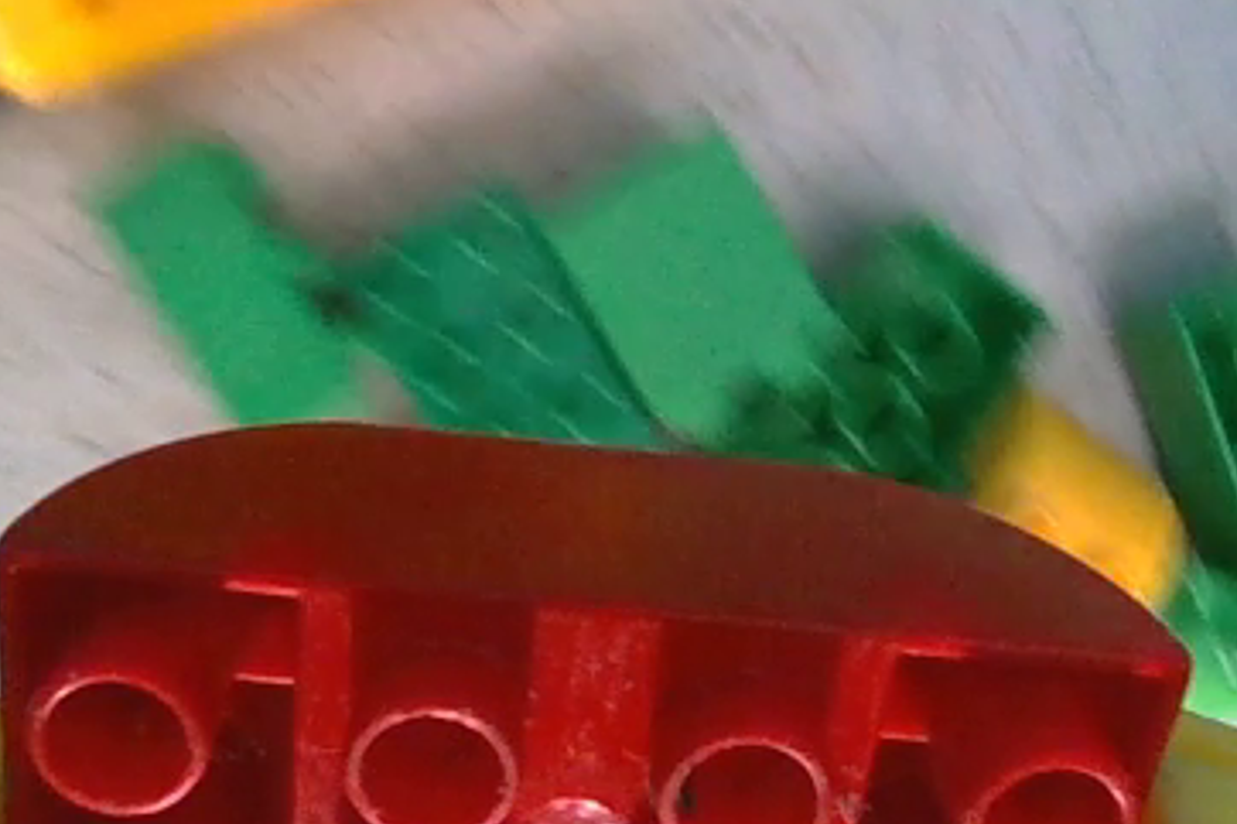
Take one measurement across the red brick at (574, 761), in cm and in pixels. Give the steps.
Real span ≈ 6.2 cm
Endpoints: (3, 717), (1144, 805)
Span in the image = sqrt((1144 - 3)^2 + (805 - 717)^2) = 1144 px
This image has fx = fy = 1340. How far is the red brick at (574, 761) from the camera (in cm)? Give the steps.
Distance = focal length * real span / span in the image = 1340 * 6.2 / 1144 = 7.3 cm
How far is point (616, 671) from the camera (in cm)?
7.0
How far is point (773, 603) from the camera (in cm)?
7.1
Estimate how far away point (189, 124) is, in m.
0.23
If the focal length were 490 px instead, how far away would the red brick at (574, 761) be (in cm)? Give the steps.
Distance = focal length * real span / span in the image = 490 * 6.2 / 1144 = 2.7 cm
